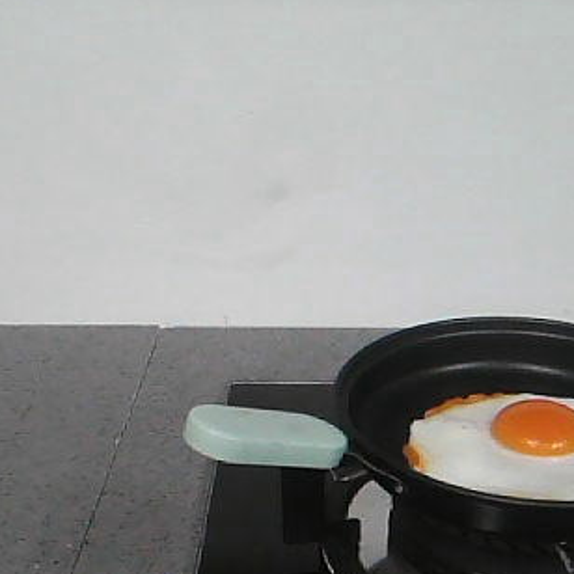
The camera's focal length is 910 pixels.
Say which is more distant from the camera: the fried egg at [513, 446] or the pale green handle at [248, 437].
the fried egg
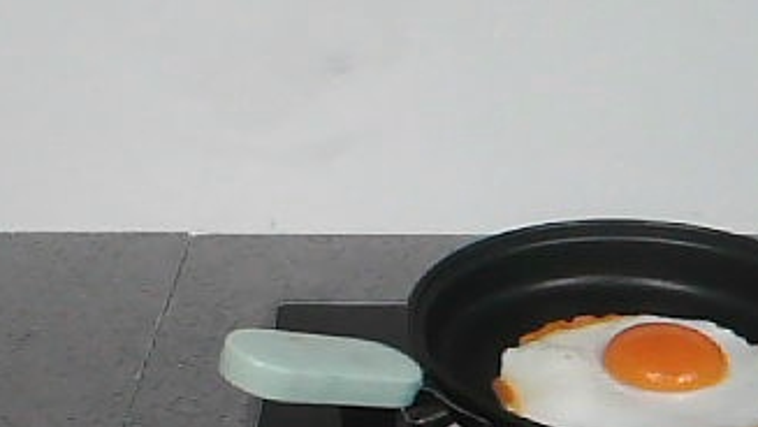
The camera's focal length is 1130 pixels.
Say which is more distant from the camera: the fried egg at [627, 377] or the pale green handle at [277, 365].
the fried egg
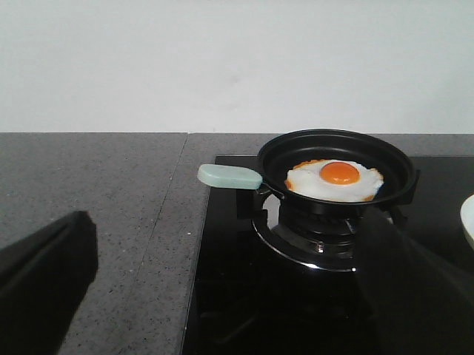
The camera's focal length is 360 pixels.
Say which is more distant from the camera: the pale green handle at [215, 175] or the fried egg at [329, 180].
the fried egg
